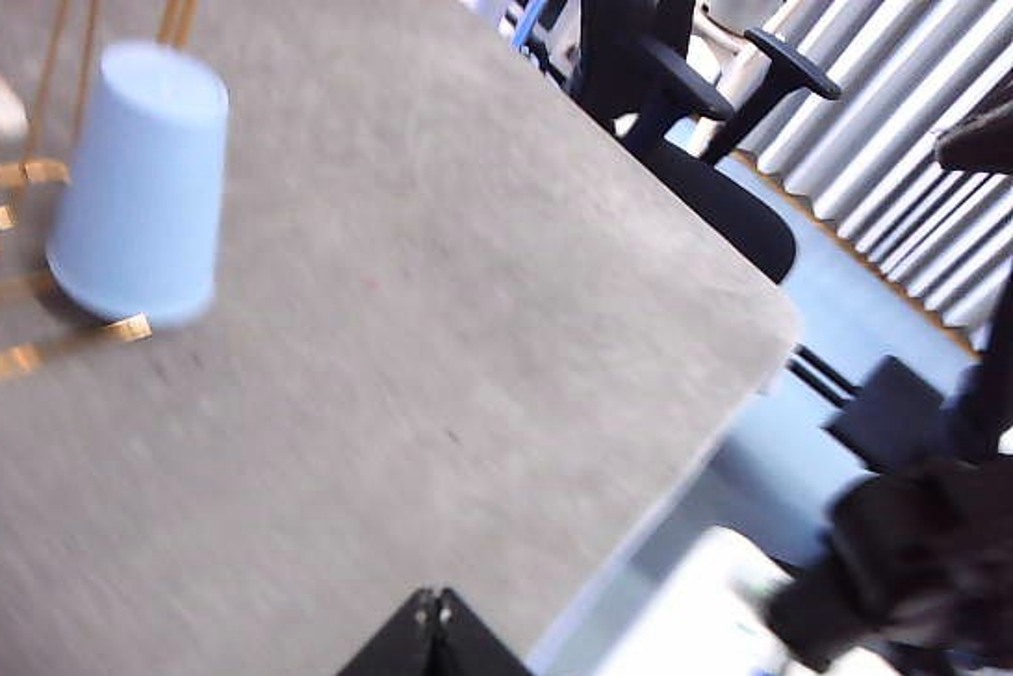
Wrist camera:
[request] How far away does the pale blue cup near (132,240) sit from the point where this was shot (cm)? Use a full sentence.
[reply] The camera is separated from the pale blue cup near (132,240) by 40.9 cm.
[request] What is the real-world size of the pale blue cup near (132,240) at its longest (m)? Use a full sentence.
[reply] End to end, the pale blue cup near (132,240) spans about 0.131 m.
